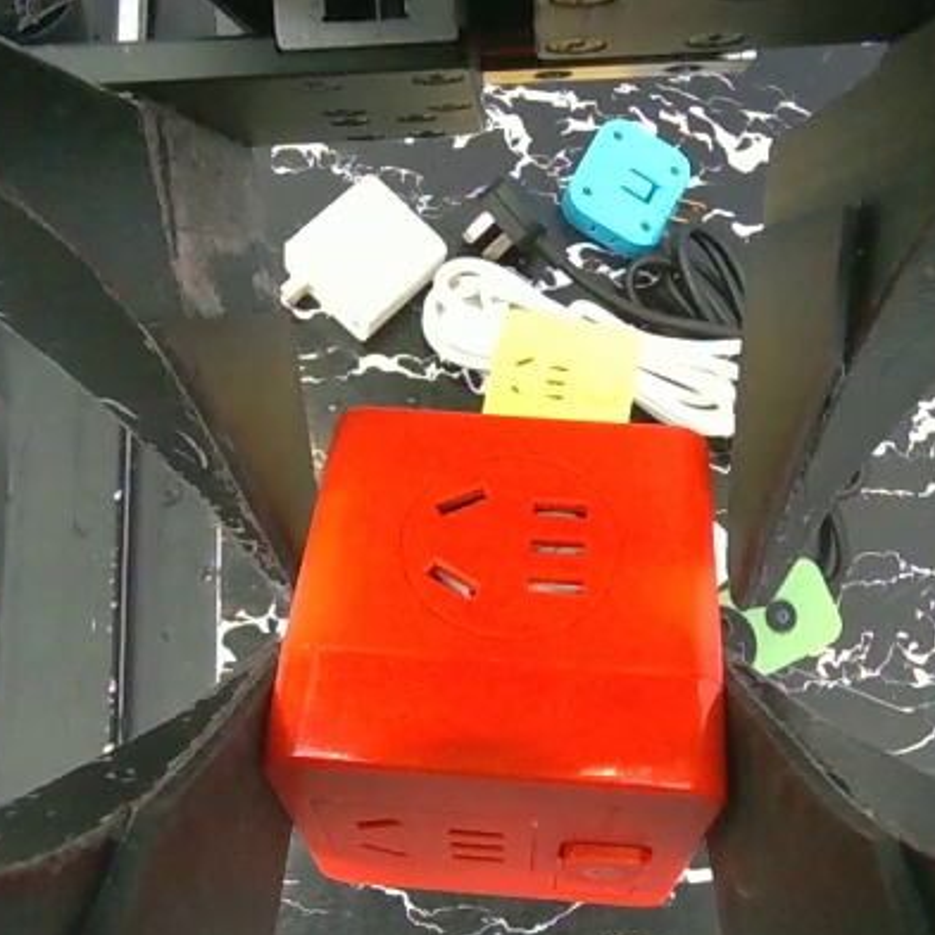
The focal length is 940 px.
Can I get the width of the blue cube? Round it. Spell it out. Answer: Five centimetres.
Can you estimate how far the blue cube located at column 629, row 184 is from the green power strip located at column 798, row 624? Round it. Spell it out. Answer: Twenty-five centimetres.
